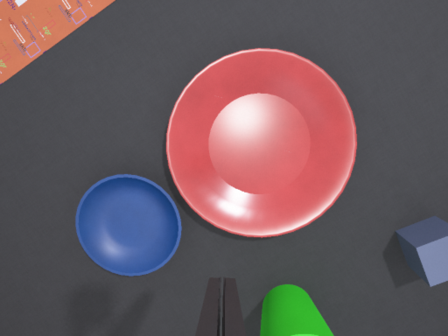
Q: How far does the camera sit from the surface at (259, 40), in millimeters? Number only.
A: 324
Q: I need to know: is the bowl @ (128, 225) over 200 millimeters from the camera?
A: Yes.
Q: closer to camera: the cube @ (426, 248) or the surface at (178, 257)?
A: cube @ (426, 248)
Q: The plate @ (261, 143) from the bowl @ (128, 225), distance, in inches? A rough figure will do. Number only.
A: 6
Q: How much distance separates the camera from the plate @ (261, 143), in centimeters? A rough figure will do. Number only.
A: 34
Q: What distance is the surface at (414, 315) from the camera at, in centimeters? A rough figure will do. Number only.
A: 37
